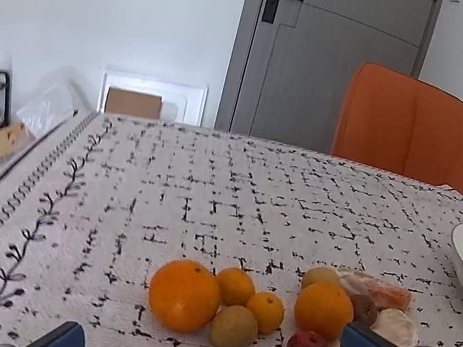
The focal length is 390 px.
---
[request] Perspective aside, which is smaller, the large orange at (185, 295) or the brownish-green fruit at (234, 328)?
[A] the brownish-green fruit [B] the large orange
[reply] [A] the brownish-green fruit
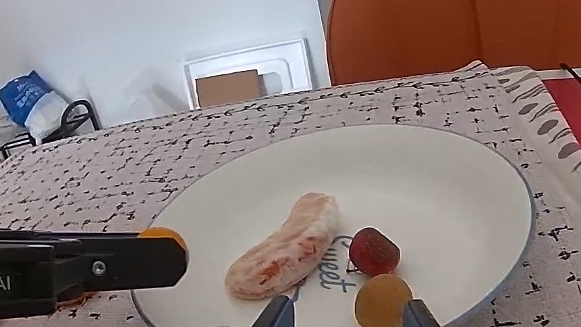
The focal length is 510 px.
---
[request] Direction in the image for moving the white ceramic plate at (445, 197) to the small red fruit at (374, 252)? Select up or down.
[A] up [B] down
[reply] [B] down
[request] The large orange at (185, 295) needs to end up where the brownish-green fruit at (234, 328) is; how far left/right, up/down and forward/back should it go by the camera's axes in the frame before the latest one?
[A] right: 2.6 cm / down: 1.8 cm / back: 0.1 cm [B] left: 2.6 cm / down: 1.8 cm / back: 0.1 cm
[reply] [A] right: 2.6 cm / down: 1.8 cm / back: 0.1 cm
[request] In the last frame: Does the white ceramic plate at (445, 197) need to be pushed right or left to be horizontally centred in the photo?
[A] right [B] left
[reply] [B] left
